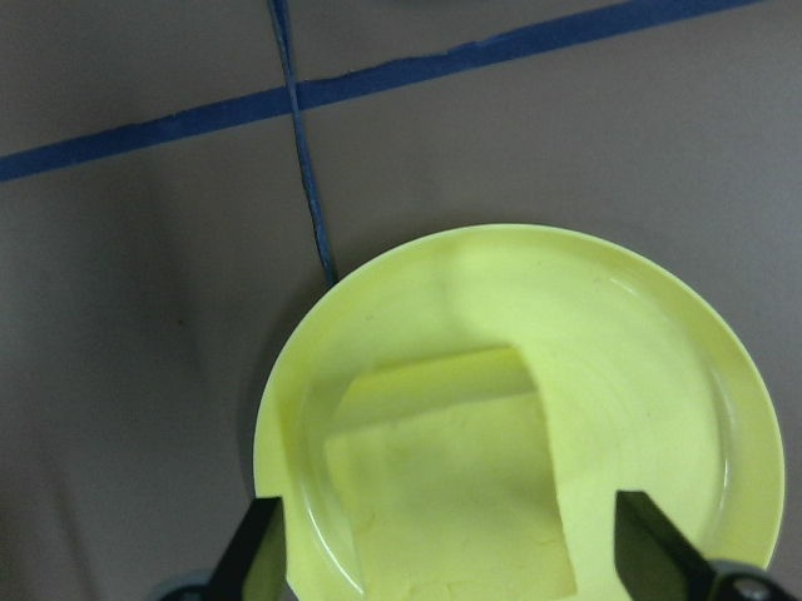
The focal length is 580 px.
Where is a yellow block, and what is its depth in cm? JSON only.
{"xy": [445, 481], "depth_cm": 17.6}
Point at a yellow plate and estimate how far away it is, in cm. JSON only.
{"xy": [683, 331], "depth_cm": 20.5}
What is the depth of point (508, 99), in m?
0.210
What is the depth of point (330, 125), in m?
0.220
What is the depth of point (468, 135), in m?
0.214
